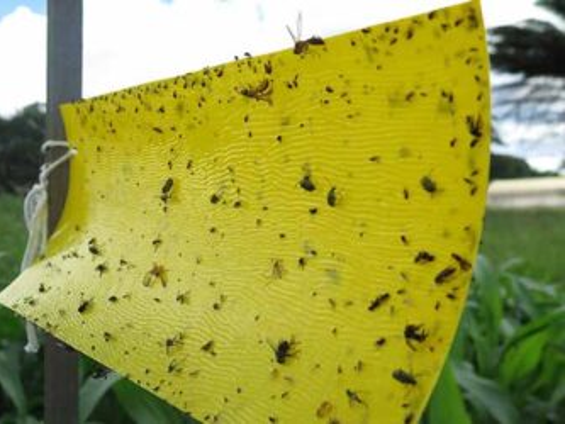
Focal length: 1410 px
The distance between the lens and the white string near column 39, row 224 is 73.2 cm.
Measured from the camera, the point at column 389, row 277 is 63.4 cm away.
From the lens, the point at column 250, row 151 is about 66.0 cm away.
